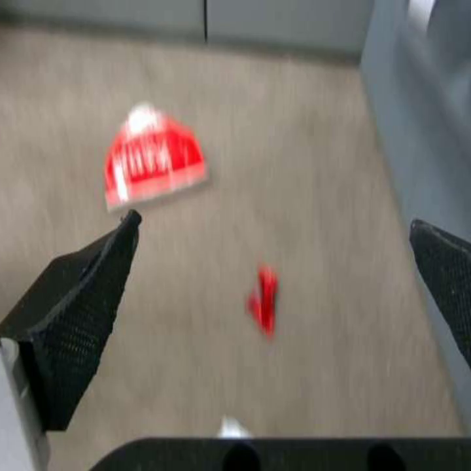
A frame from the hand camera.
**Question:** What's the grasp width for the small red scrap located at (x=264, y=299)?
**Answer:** 3.6 centimeters

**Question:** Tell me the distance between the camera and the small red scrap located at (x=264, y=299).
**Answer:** 40.3 centimeters

